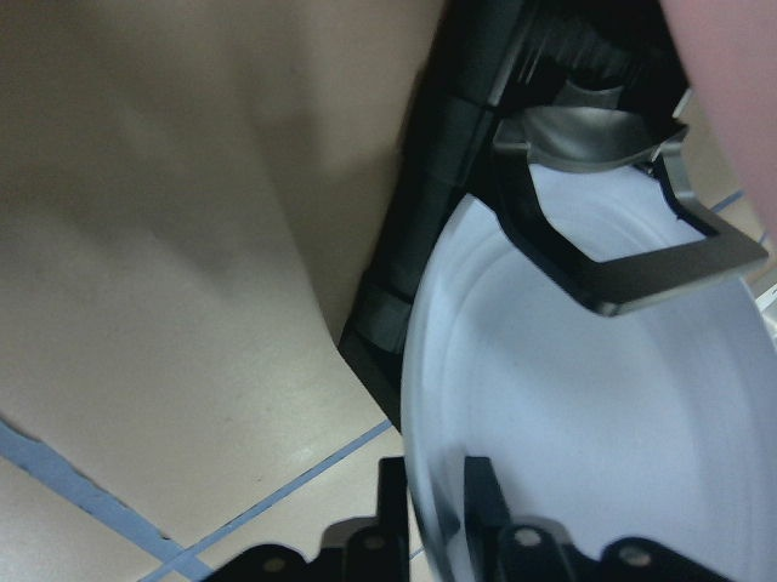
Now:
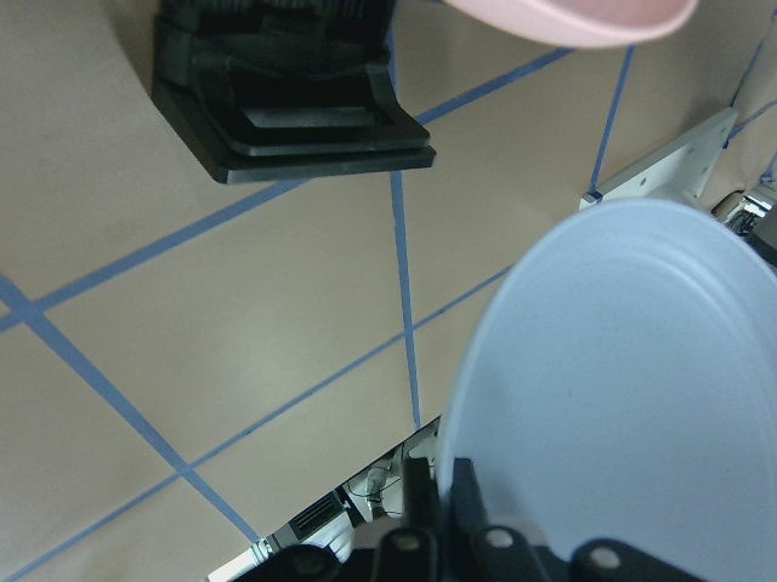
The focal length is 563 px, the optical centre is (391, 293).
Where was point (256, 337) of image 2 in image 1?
hidden
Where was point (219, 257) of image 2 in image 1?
[378, 459]
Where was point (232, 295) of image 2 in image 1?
hidden
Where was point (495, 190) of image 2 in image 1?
hidden
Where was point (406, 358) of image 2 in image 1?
hidden
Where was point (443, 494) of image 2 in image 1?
on the gripper
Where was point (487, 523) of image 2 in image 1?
on the gripper
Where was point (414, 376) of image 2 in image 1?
hidden
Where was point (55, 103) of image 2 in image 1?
[256, 367]
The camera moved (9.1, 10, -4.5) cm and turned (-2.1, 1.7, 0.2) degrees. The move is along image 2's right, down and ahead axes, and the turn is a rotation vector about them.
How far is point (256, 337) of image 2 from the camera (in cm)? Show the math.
Same point in image 1: hidden, so can't triangulate
Depth ≈ 42.1 cm
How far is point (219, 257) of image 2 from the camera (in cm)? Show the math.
Same point in image 1: (378, 459)
Lens distortion: small
Corrected for the turn = (378, 459) rotated by (2.1, -1.7, -0.2) degrees = (362, 437)
Shift in y = 437 - 257 = 180 px
Pixels from centre = 437 - 293 = 144 px
Depth = (focal length × move down - pixels from centre × move ahead) / shift = (563 × 10 - 144 × (-4.5)) / 180 = (5630 - (-648)) / 180 = 6278 / 180 = 34.9 cm
